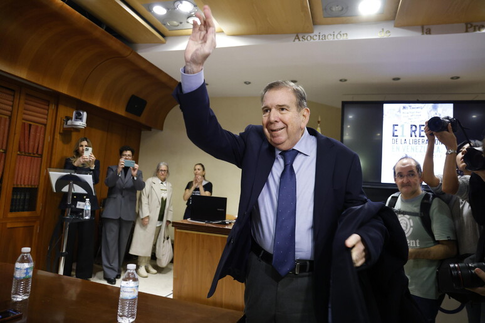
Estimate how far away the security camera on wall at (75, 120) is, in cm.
398.6
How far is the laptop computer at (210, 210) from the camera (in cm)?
298.8
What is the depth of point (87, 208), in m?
3.154
